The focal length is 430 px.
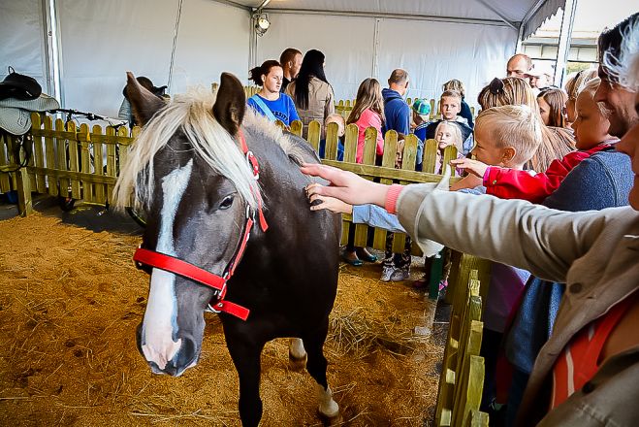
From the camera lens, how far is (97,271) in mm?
4043

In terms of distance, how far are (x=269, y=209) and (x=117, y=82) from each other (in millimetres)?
7783

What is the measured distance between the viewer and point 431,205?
3.72 feet

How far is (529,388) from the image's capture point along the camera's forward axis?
38.9 inches

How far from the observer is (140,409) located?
2.44 meters

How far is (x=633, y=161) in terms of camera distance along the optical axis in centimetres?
81

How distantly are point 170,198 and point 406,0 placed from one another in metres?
11.6

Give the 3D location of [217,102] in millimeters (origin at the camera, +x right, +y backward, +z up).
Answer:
(-330, -1383, 360)

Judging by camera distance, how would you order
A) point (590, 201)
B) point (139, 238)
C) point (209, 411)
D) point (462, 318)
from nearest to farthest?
point (590, 201), point (462, 318), point (209, 411), point (139, 238)

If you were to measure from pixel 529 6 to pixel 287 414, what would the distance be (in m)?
10.6

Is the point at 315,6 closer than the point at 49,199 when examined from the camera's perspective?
No

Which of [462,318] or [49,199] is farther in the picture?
[49,199]

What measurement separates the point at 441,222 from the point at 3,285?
13.1 feet

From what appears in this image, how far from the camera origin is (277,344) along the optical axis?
10.3 ft

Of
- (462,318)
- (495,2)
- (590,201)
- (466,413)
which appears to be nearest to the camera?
(466,413)

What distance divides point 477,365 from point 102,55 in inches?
335

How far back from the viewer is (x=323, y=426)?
2422 mm

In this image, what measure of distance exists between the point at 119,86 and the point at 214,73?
12.2 ft

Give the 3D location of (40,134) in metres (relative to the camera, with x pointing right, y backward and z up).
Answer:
(-3.47, -5.30, 0.98)

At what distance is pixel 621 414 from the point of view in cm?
66

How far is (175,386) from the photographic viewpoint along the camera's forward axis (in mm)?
2633

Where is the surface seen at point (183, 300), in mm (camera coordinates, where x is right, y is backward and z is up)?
(-400, -1258, -256)

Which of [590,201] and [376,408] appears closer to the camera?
[590,201]
